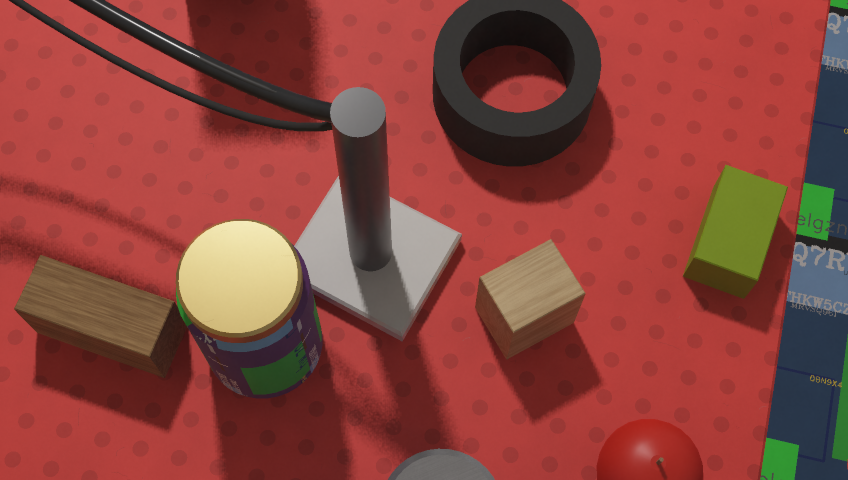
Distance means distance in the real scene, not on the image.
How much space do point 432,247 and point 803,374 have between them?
41.23 inches

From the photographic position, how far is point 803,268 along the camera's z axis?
1.791 metres

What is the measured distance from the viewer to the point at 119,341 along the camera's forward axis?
777mm

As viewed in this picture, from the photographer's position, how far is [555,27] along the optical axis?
2.833 ft

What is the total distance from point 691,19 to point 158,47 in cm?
40.2

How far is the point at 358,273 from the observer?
0.832 m

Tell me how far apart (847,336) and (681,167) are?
0.986m

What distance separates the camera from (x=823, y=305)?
5.816ft

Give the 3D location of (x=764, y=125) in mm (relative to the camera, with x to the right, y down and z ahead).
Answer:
(235, -79, 888)

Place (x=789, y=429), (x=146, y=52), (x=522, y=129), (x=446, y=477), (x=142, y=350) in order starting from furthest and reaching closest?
(x=789, y=429) → (x=146, y=52) → (x=522, y=129) → (x=142, y=350) → (x=446, y=477)

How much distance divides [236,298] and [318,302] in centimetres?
14.6

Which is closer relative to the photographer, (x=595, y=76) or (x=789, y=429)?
(x=595, y=76)

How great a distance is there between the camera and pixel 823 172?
1842 mm

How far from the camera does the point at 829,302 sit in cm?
177.4

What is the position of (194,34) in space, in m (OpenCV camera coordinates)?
(-0.162, -0.145, 0.910)

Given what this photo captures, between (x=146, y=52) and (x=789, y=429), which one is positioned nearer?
(x=146, y=52)

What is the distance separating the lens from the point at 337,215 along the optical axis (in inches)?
33.32
